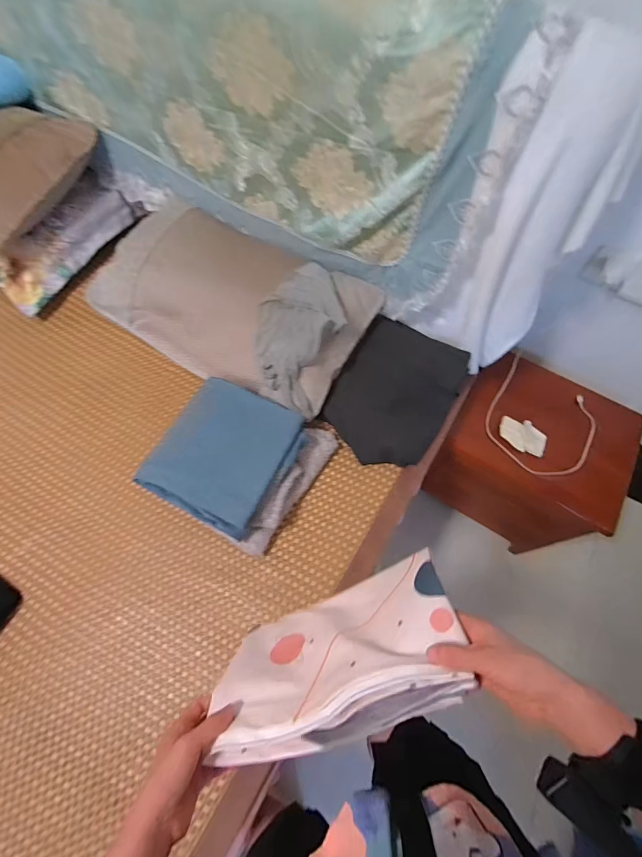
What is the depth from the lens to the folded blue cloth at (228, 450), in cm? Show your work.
Edge pixels: (257, 394), (186, 512)
Actual size across the line of sight: about 28.0 cm
Size in pixels = sqrt((257 - 186)^2 + (512 - 394)^2) = 138 px
Focal length: about 380 px
Distance from the camera = focal length * actual size / size in pixels = 380 * 28.0 / 138 = 77.1 cm
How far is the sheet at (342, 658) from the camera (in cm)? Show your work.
Edge pixels: (206, 758), (467, 642)
Actual size across the line of sight: about 34.4 cm
Size in pixels = sqrt((467 - 206)^2 + (758 - 642)^2) = 286 px
Distance from the camera = focal length * actual size / size in pixels = 380 * 34.4 / 286 = 45.7 cm
